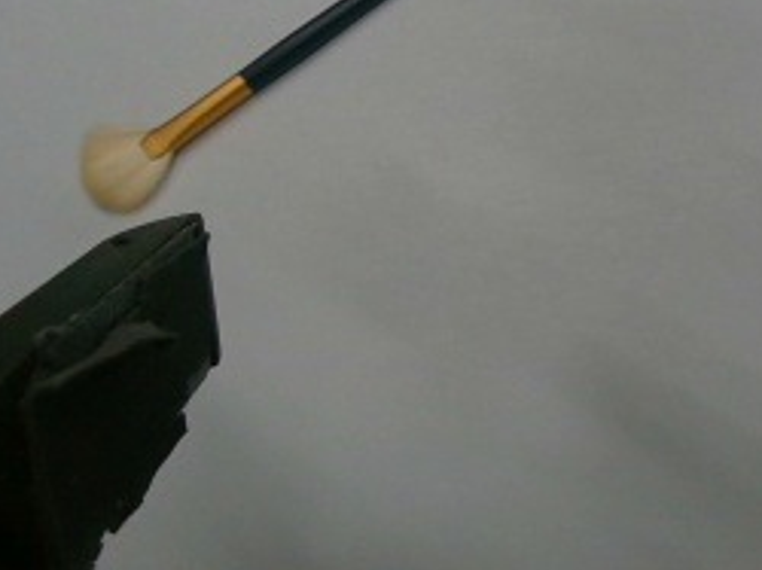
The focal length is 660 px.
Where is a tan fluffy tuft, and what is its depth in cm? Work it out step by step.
Position in the image: (123, 175)
Endpoints: (94, 201), (140, 133)
Size in pixels = √((140 − 94)² + (201 − 133)²) = 82 px
Actual size ≈ 2.5 cm
Distance from the camera = focal length × actual size ÷ size in pixels = 660 × 2.5 ÷ 82 = 20.1 cm
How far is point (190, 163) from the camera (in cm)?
20.0
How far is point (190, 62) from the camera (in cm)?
21.8
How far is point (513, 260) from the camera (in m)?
0.170
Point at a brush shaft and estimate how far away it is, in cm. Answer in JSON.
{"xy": [284, 56], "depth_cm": 20.6}
